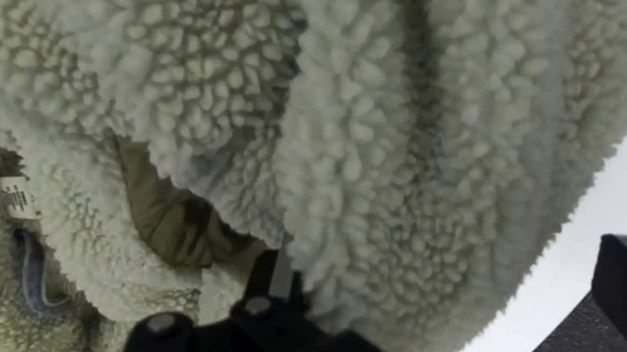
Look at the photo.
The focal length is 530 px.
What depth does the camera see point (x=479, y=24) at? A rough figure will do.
107 mm

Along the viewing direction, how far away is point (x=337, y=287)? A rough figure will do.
129 mm

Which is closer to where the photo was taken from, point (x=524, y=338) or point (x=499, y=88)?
point (x=499, y=88)

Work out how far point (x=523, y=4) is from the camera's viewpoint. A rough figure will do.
104 mm

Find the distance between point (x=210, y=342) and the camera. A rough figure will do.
114 mm

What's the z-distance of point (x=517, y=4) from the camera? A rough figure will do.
104 mm

